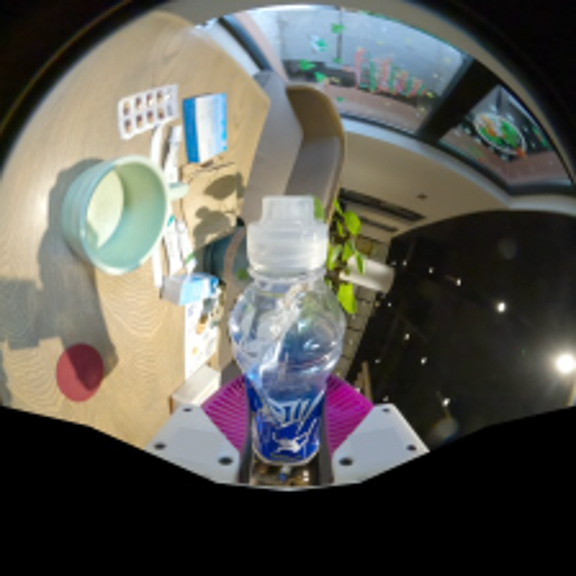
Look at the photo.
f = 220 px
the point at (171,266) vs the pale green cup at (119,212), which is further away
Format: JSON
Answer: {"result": "point at (171,266)"}
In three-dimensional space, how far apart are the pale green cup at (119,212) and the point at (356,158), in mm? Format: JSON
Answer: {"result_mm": 2179}
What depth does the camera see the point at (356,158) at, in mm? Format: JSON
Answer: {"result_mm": 1837}
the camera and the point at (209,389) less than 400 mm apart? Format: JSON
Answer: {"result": false}
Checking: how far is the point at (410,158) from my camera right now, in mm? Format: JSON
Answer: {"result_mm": 1369}
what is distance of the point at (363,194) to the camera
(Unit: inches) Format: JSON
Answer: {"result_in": 129.2}
